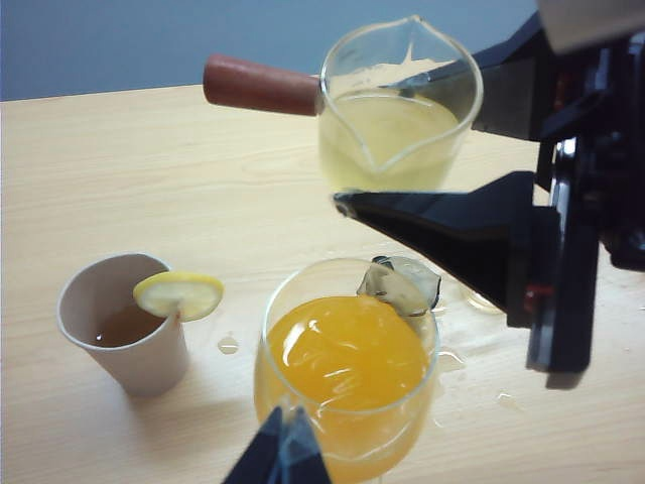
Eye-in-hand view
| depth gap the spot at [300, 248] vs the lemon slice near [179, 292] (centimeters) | 16.6 |
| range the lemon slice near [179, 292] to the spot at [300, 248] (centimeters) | 18.0 |
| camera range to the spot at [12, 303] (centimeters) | 39.8 |
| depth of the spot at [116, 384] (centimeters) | 35.4 |
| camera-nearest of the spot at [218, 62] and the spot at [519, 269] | spot at [519, 269] |
